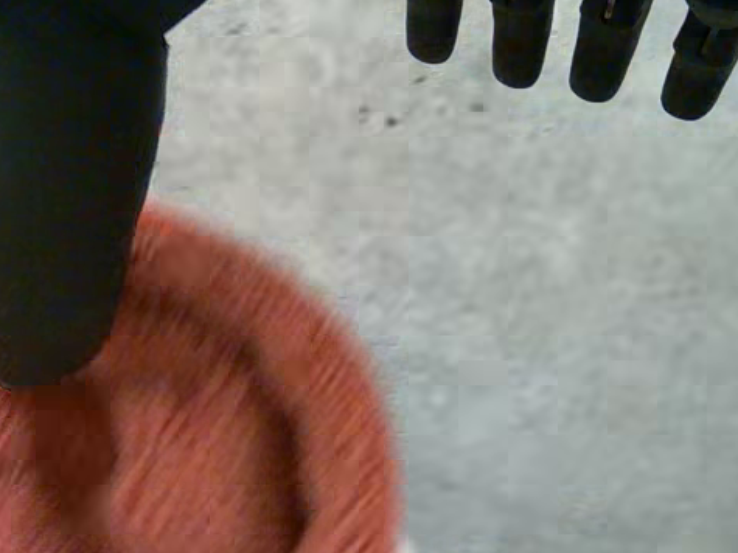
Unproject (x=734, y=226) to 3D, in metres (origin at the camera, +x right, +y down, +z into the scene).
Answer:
(0.353, -0.049, 0.573)

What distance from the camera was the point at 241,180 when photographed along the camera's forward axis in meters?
0.482

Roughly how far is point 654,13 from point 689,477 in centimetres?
45.8

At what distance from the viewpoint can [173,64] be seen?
45.9 cm

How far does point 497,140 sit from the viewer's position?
0.515 meters

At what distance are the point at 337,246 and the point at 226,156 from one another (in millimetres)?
110

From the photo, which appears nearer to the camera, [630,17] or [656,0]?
[630,17]

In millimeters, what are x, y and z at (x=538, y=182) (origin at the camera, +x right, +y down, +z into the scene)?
(147, -81, 528)

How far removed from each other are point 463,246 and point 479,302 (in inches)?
2.06

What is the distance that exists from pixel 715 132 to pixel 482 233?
0.800ft

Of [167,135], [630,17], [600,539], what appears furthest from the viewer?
[600,539]

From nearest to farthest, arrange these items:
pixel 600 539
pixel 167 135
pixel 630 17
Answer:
pixel 630 17 < pixel 167 135 < pixel 600 539

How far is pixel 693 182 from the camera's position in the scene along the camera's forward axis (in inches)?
21.93

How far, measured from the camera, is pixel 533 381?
559 millimetres

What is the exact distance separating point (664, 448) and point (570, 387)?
0.135 metres

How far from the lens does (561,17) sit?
1.663 feet

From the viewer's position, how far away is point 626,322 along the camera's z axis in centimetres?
56.8

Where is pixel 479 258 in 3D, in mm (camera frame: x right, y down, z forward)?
(96, -15, 529)

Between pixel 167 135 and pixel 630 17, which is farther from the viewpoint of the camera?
pixel 167 135

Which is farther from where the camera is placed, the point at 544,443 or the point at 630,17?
the point at 544,443

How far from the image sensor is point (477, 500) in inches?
22.45

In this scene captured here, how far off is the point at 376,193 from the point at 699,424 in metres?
0.415

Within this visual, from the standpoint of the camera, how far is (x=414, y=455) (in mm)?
548
